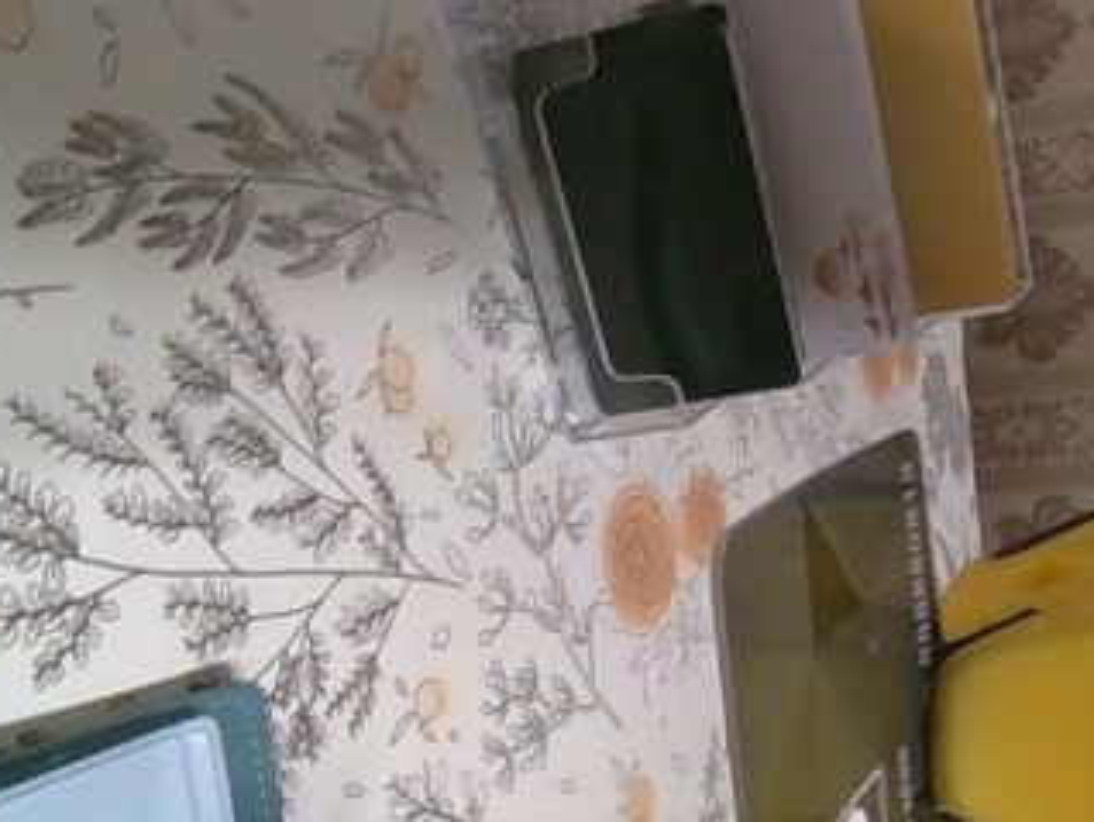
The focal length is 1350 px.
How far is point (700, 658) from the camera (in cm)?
39.7
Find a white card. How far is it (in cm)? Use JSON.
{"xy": [813, 187], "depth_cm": 32.8}
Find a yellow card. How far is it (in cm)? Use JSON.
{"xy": [930, 84], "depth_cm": 33.3}
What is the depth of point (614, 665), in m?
0.35
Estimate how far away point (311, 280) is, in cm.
25.8
